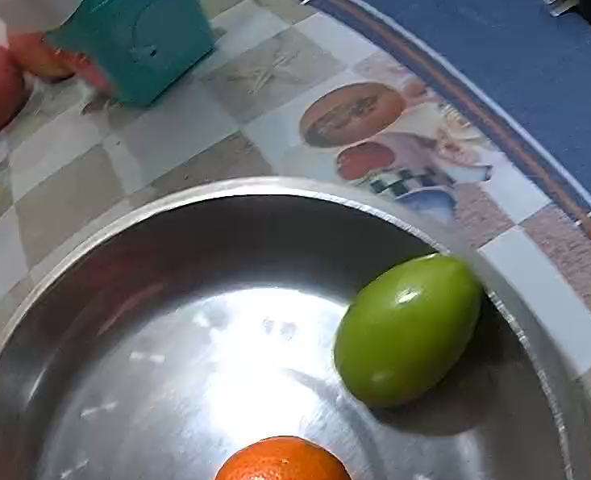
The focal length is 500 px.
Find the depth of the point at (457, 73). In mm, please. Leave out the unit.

240

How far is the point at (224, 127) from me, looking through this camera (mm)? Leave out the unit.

256

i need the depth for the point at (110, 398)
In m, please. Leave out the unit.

0.190

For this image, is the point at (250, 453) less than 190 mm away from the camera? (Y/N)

Y

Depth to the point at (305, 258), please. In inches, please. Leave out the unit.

7.4

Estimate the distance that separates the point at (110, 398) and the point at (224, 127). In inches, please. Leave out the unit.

5.8

